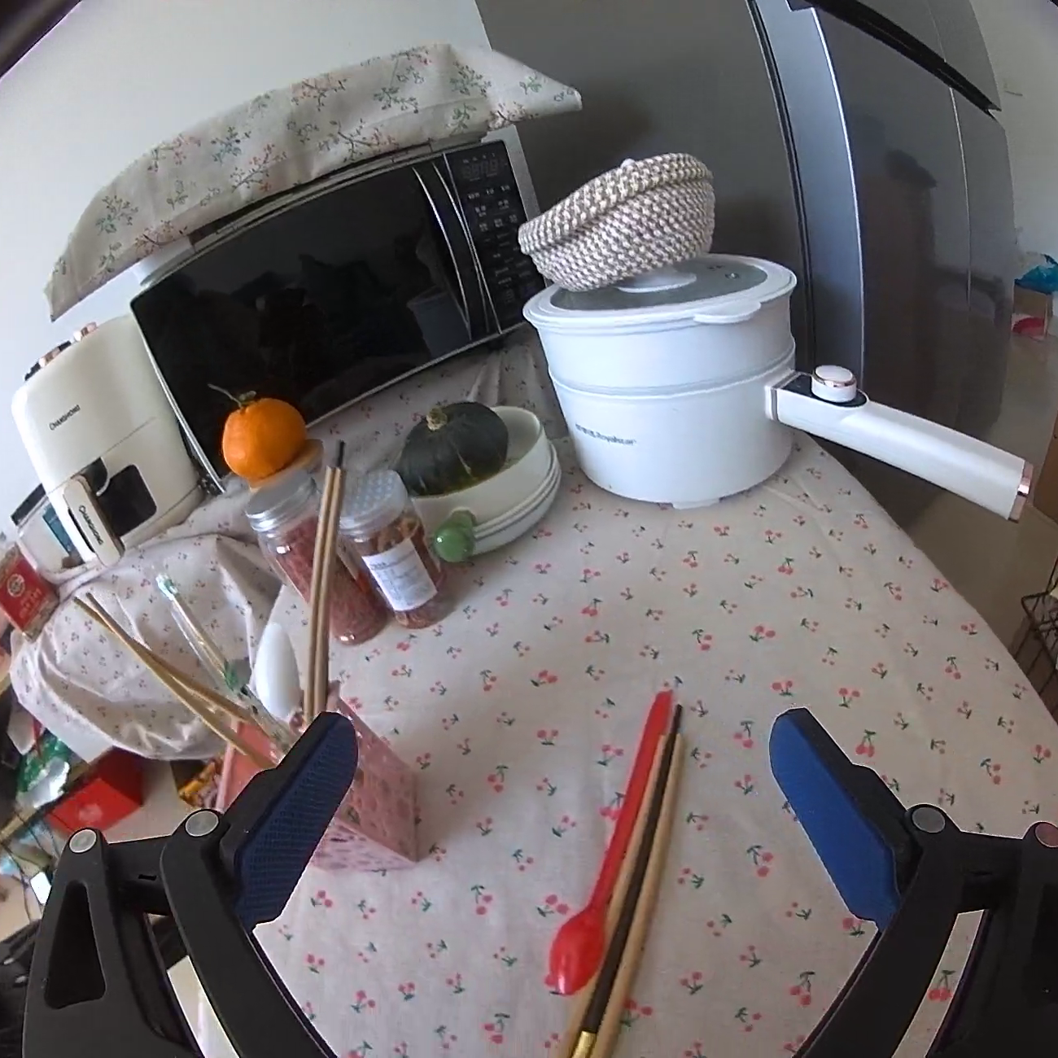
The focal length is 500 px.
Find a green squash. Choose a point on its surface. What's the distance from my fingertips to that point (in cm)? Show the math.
Where the fingertips would meet: pixel (570, 710), depth ≈ 12.9 cm
Green squash: pixel (456, 446), depth ≈ 39.9 cm
Forward = object depth − fingertip depth = 39.9 − 12.9 = 27.0 cm
Right of the fingertips ≈ -9.2 cm
Down from the fingertips ≈ -14.1 cm
Straight-line distance = √(forward² + right² + down²) = √(27.0² + (-9.2)² + (-14.1)²) = 31.8 cm
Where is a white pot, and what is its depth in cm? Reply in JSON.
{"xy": [682, 395], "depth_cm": 33.8}
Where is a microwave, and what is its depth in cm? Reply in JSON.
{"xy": [388, 266], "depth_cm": 43.7}
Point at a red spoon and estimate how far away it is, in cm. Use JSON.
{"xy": [578, 942], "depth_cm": 19.2}
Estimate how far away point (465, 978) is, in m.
0.20
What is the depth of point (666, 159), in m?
0.27
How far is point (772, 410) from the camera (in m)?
0.35
